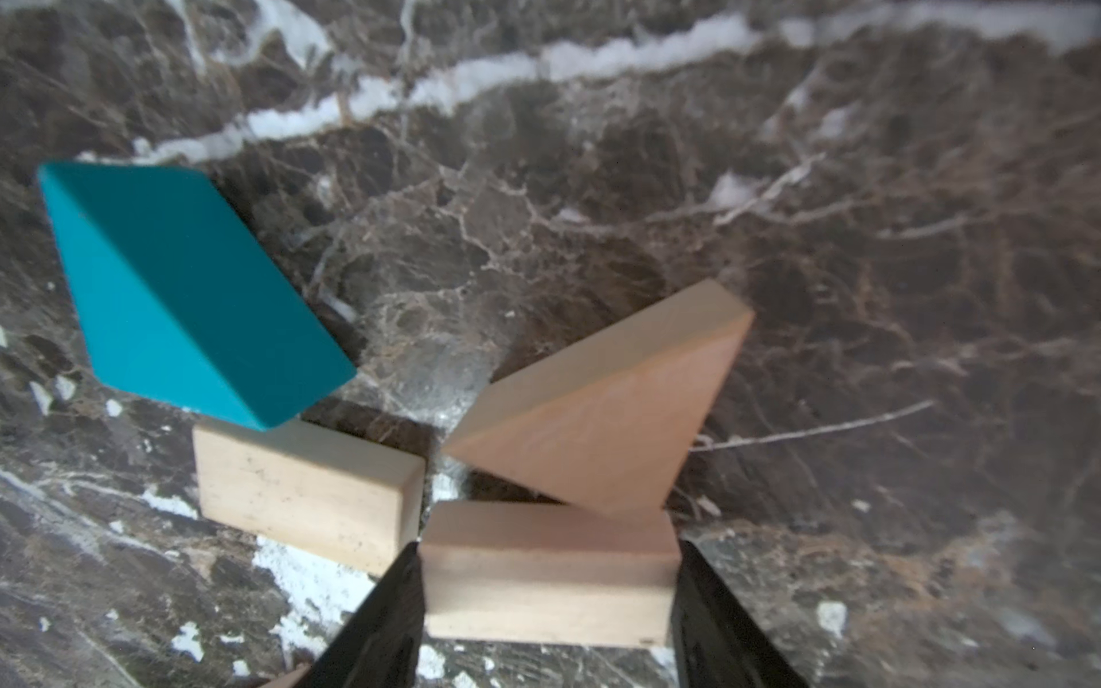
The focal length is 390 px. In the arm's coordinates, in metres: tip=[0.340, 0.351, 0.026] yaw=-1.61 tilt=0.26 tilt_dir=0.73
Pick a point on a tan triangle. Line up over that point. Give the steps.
Tan triangle: pixel (582, 428)
Going straight down, the gripper lands at: (548, 565)
Error right in the picture ≈ 0.009 m
Error up in the picture ≈ 0.044 m
Picture right, in the arm's axes = (cos(yaw), sin(yaw)) = (cos(-1.61), sin(-1.61)) = (-0.039, -0.999)
Picture up, in the arm's axes = (-sin(yaw), cos(yaw)) = (0.999, -0.039)
Move = error right * picture right + error up * picture up = 0.009 * (-0.039, -0.999) + 0.044 * (0.999, -0.039) = (0.044, -0.011) m
New position = tip + move = (0.340, 0.351) + (0.044, -0.011) = (0.384, 0.340) m
Distance to move = sqrt(0.044^2 + (-0.011)^2) = 0.045 m
Lined up before moving (within 0.02 m)? 0.045 >= 0.02, so no
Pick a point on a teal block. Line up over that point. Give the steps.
Teal block: pixel (204, 335)
Going straight down, the gripper lands at: (548, 565)
Error right in the picture ≈ -0.065 m
Error up in the picture ≈ 0.055 m
Picture right, in the arm's axes = (cos(yaw), sin(yaw)) = (cos(-1.61), sin(-1.61)) = (-0.039, -0.999)
Picture up, in the arm's axes = (-sin(yaw), cos(yaw)) = (0.999, -0.039)
Move = error right * picture right + error up * picture up = -0.065 * (-0.039, -0.999) + 0.055 * (0.999, -0.039) = (0.057, 0.063) m
New position = tip + move = (0.340, 0.351) + (0.057, 0.063) = (0.397, 0.414) m
Distance to move = sqrt(0.057^2 + 0.063^2) = 0.085 m
Lined up before moving (within 0.02 m)? 0.085 >= 0.02, so no
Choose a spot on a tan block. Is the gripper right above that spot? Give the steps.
Tan block: pixel (300, 483)
Going straight down, the gripper lands at: (548, 565)
Error right in the picture ≈ -0.066 m
Error up in the picture ≈ 0.014 m
Picture right, in the arm's axes = (cos(yaw), sin(yaw)) = (cos(-1.61), sin(-1.61)) = (-0.039, -0.999)
Picture up, in the arm's axes = (-sin(yaw), cos(yaw)) = (0.999, -0.039)
Move = error right * picture right + error up * picture up = -0.066 * (-0.039, -0.999) + 0.014 * (0.999, -0.039) = (0.017, 0.065) m
New position = tip + move = (0.340, 0.351) + (0.017, 0.065) = (0.357, 0.416) m
Distance to move = sqrt(0.017^2 + 0.065^2) = 0.067 m
Lined up (within 0.02 m)? 0.067 >= 0.02, so no
